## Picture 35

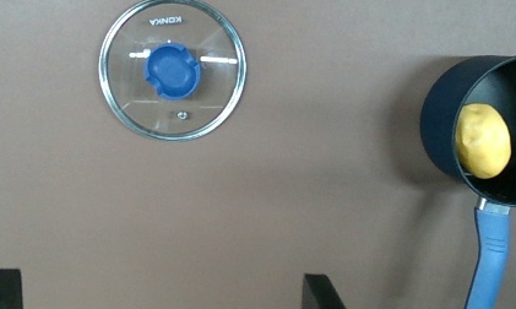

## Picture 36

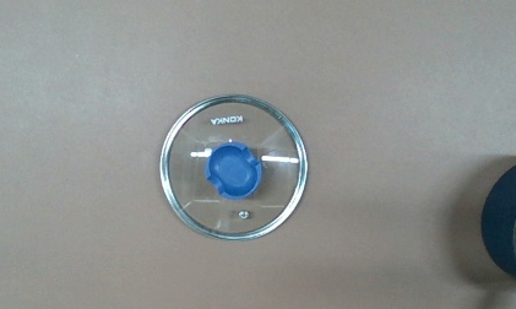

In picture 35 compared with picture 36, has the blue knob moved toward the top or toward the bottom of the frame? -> Toward the top.
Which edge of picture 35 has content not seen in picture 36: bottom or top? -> Bottom.
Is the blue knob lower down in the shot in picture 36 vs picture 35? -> Yes.
